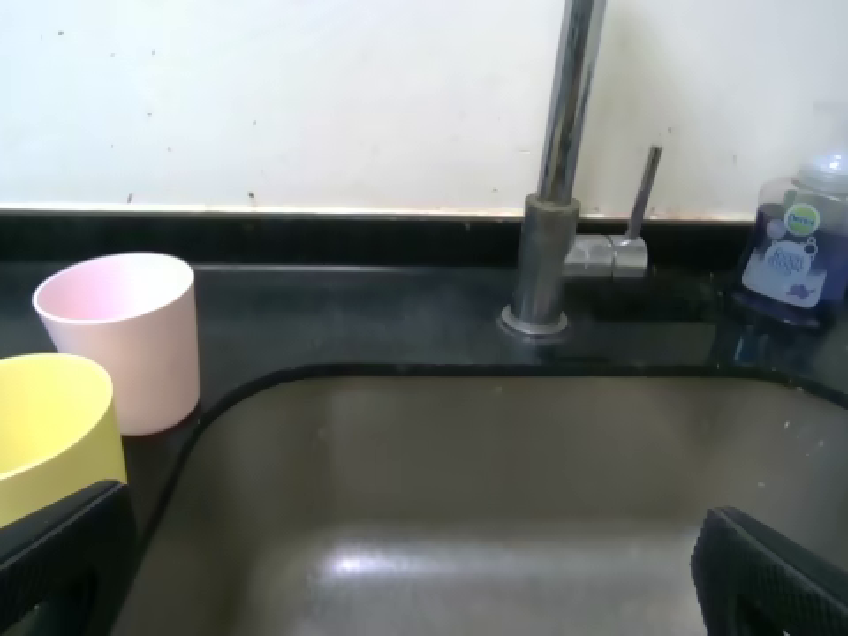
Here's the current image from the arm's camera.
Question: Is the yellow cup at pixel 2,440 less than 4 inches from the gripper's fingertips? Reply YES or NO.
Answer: NO

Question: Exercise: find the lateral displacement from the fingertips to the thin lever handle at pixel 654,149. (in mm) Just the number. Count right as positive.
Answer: 154

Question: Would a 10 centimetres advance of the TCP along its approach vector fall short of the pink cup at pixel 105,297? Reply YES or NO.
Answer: YES

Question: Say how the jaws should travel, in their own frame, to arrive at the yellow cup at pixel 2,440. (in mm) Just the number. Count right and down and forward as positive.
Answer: [-175, 83, 112]

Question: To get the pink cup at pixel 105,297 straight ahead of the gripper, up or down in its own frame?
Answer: down

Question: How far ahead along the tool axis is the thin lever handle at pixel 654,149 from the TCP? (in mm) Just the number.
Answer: 324

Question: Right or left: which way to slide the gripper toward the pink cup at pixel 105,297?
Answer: left

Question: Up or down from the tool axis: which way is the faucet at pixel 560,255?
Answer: down

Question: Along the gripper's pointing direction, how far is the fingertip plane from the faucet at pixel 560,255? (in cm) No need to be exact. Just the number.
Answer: 31

